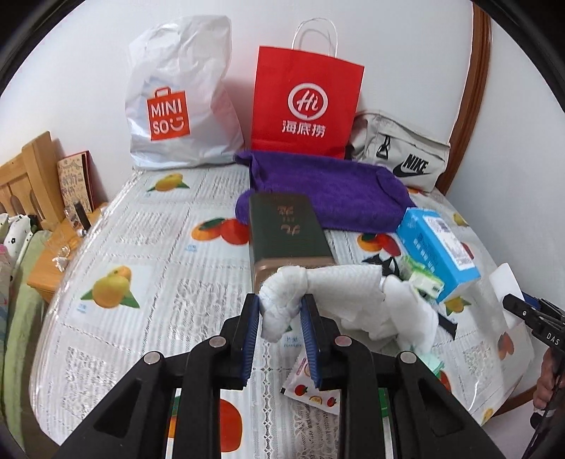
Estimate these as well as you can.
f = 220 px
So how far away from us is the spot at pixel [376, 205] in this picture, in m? From the viewpoint of this photo, the spot at pixel [376, 205] is 0.401 m away.
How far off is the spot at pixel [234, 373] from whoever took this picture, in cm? The spot at pixel [234, 373] lies at roughly 6.6 cm from the camera.
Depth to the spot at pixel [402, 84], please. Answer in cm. Looking through the camera, the spot at pixel [402, 84] is about 43.7 cm away.
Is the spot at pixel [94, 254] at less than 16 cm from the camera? No
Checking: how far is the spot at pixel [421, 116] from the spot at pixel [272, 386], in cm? From the spot at pixel [421, 116] to the spot at pixel [272, 386] it is 80.5 cm.
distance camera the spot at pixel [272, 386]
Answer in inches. The estimated depth of the spot at pixel [272, 386] from the camera is 6.5 in.
